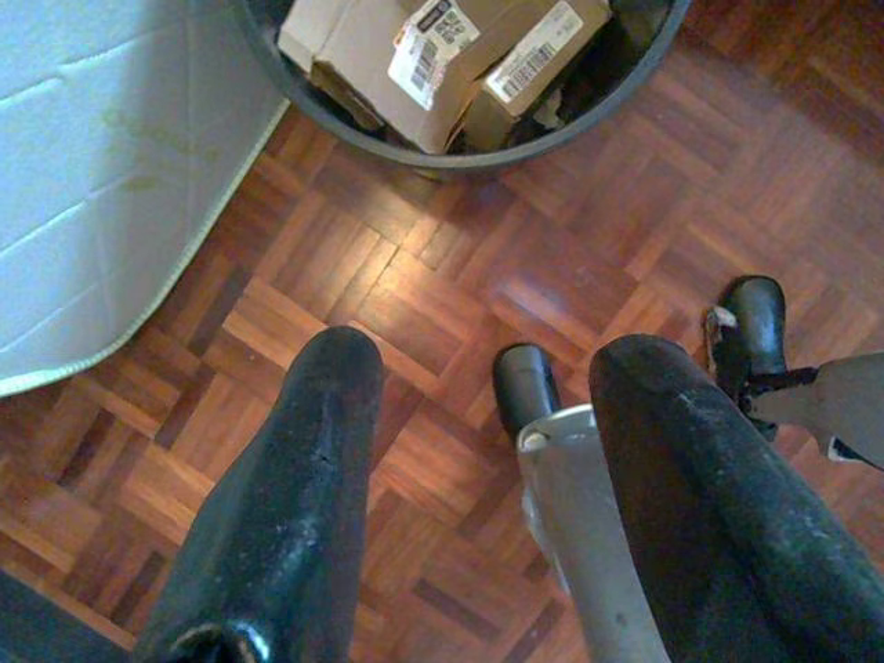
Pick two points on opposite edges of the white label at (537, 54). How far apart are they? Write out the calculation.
True size ≈ 2.9 cm
Endpoints: (522, 40), (548, 64)
Size in pixels = √((548 - 522)² + (64 - 40)²) = 35 px
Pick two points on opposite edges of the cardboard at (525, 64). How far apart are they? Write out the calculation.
True size ≈ 4.0 cm
Endpoints: (511, 53), (550, 84)
Size in pixels = √((550 - 511)² + (84 - 53)²) = 50 px
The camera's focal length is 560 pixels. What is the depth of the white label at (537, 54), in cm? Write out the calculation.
Depth = focal length · true size / size in pixels = 560 · 2.9 / 35 = 46.4 cm
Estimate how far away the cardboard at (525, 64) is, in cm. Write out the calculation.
Depth = focal length · true size / size in pixels = 560 · 4.0 / 50 = 44.8 cm
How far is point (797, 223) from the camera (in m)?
0.641
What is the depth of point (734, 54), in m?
0.621
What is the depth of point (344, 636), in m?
0.068
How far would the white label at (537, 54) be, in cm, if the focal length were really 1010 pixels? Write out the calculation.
Depth = focal length · true size / size in pixels = 1010 · 2.9 / 35 = 83.7 cm
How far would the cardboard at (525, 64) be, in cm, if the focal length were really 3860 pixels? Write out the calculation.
Depth = focal length · true size / size in pixels = 3860 · 4.0 / 50 = 308.8 cm
